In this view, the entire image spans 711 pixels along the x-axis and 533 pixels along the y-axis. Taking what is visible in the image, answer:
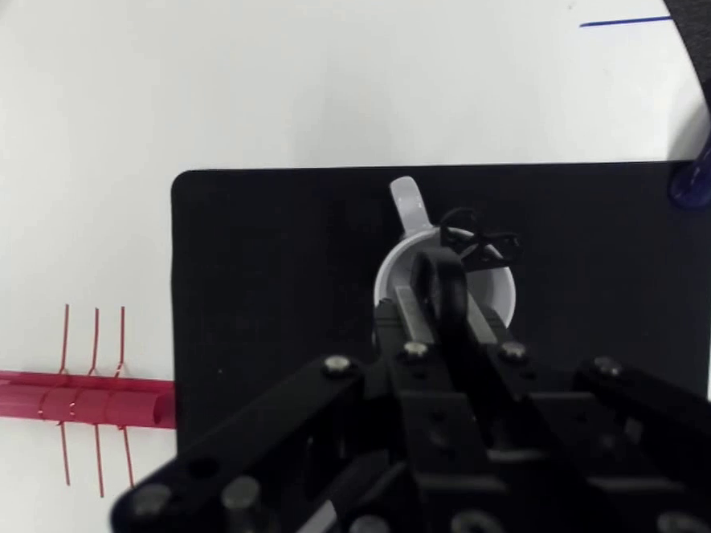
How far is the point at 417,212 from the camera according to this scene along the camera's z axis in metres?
0.364

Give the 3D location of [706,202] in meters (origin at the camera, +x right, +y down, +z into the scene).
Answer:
(0.263, -0.048, 0.429)

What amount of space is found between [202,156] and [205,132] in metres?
0.021

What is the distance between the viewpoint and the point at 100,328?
18.83 inches

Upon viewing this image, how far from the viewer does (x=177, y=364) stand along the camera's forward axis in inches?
18.62

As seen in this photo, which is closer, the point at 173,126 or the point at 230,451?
the point at 230,451

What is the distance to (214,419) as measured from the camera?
1.561 feet

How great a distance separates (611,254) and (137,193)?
391 millimetres

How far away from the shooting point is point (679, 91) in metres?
0.425

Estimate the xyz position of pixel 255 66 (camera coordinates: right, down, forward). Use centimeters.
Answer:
(-8.2, -16.4, 44.4)

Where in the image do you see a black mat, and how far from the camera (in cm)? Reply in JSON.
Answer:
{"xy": [268, 291], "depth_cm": 46.1}

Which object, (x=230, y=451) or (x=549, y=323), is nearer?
(x=230, y=451)

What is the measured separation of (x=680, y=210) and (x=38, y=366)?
0.553 meters

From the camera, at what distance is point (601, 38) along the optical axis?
42.4 cm

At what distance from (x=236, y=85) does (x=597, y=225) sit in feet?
1.014

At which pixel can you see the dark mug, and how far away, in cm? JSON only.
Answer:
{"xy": [496, 290], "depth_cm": 37.6}

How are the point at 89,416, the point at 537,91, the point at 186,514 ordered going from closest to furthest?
the point at 186,514 < the point at 537,91 < the point at 89,416

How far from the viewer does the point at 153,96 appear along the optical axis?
1.485 feet

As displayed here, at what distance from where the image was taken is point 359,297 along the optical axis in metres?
0.457

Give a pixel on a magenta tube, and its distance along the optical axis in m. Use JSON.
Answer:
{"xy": [76, 397], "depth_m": 0.461}
